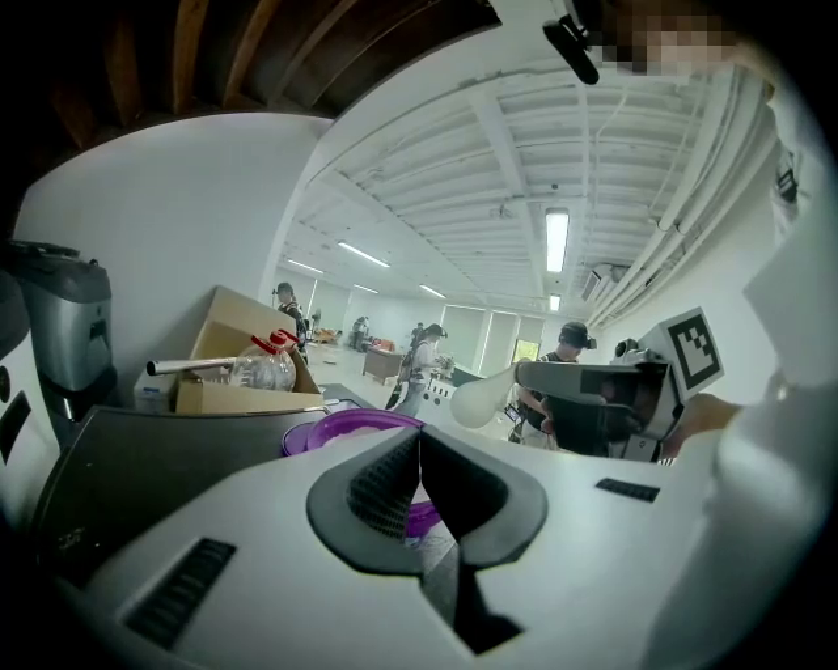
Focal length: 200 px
> How long is the spoon @ (481, 398) from one end to the other in inches? Return JSON.
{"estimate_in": 2.4}
> So how far away from us is the tub @ (343, 427) in this picture in inches? Return JSON.
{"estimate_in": 9.0}
